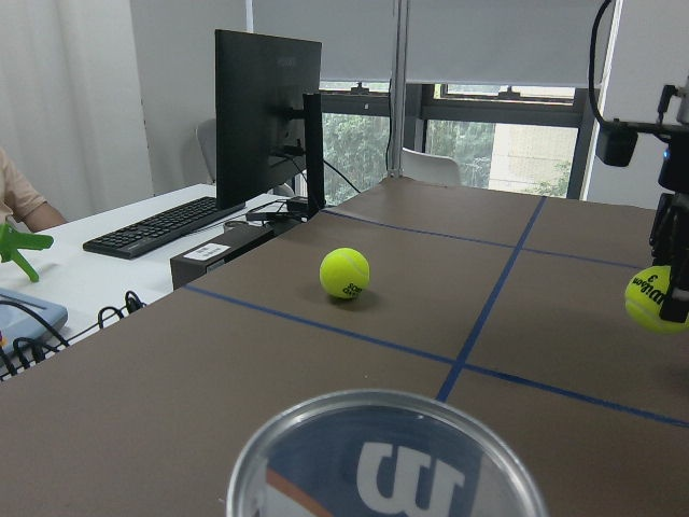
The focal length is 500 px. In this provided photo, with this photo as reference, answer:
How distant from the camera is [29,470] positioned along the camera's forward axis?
1.307 feet

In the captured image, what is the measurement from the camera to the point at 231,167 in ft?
3.079

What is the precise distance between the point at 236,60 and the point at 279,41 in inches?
7.35

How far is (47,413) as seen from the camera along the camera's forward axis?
461 mm

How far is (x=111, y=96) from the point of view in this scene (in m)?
2.111

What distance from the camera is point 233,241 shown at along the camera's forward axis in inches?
38.90

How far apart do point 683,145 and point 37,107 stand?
2.535 metres

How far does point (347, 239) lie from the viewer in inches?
35.72

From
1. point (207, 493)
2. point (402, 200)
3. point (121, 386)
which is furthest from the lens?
point (402, 200)

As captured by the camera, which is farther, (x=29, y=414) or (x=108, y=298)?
(x=108, y=298)

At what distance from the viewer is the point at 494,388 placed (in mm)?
507

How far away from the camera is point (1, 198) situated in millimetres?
1488

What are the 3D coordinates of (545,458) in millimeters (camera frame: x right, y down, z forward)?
(168, 166, 419)

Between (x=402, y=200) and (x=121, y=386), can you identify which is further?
(x=402, y=200)

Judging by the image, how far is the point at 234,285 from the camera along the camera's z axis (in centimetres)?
72.0

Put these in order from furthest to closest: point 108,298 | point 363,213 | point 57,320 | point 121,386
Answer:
point 363,213
point 108,298
point 57,320
point 121,386

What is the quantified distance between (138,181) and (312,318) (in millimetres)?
1861

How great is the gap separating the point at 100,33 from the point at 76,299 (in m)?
1.593

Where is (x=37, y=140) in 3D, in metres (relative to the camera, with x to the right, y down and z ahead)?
(-1.419, -0.555, 2.301)

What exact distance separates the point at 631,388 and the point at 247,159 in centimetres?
75.9

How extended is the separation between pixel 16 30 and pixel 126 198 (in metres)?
0.824

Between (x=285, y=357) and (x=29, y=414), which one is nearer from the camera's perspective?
(x=29, y=414)

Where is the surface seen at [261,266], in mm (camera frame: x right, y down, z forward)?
(-131, 9, 787)
